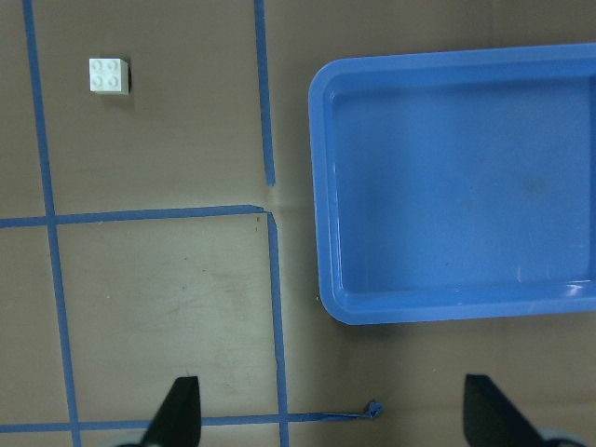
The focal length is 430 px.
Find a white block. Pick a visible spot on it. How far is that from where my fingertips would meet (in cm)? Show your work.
Where the fingertips would meet: pixel (333, 380), depth ≈ 16.0 cm
White block: pixel (108, 74), depth ≈ 42.6 cm
Ahead = object depth − fingertip depth = 42.6 − 16.0 = 26.6 cm
Right of the fingertips ≈ -20.2 cm
Down from the fingertips ≈ -20.7 cm
Total distance = √(ahead² + right² + down²) = √(26.6² + (-20.2)² + (-20.7)²) = 39.3 cm
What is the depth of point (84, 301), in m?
0.47
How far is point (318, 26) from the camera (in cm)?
43.9
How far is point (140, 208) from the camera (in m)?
0.46
